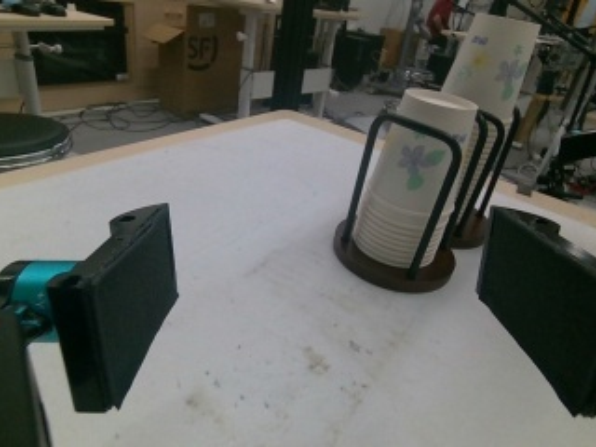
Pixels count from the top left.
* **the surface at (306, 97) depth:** 120 inches.
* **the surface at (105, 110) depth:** 97 inches.
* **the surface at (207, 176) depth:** 18 inches.
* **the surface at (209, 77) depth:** 99 inches.
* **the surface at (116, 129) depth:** 88 inches.
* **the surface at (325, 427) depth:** 8 inches.
